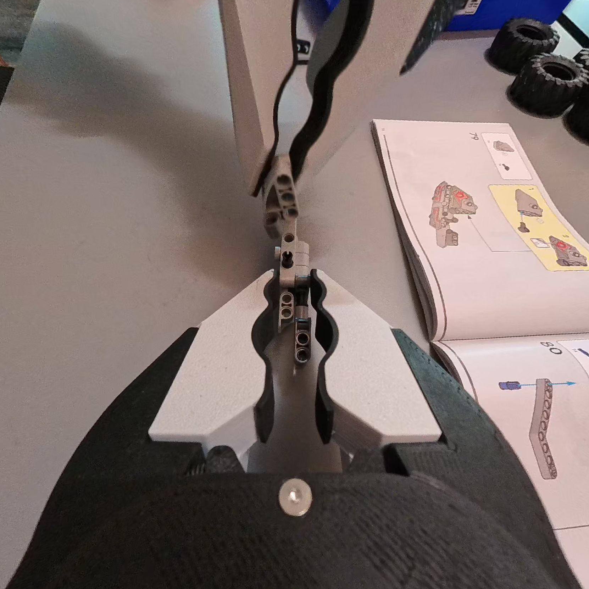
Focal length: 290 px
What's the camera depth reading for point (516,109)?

10.7 in

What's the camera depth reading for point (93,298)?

6.6 in

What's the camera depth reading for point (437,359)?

6.5 in

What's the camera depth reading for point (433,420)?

2.6 in

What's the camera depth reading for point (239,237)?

7.6 in

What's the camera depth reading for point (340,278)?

7.2 in

